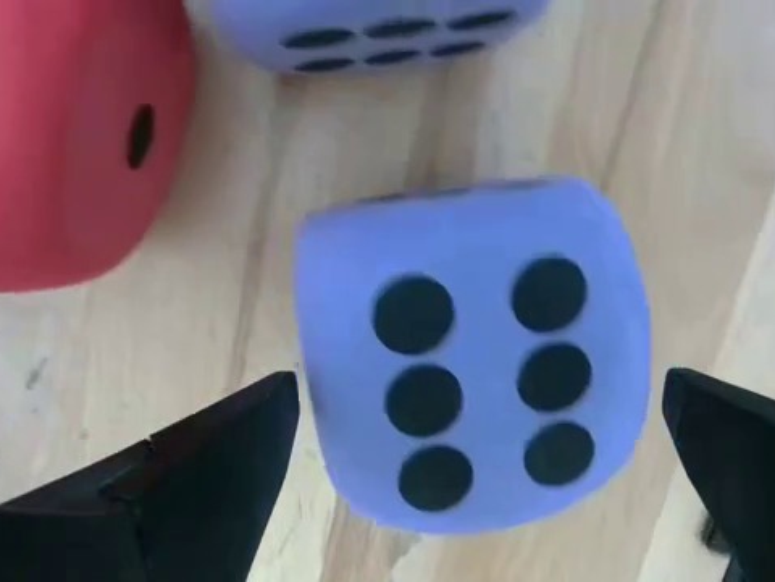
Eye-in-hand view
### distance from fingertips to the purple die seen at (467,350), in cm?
1.3 cm

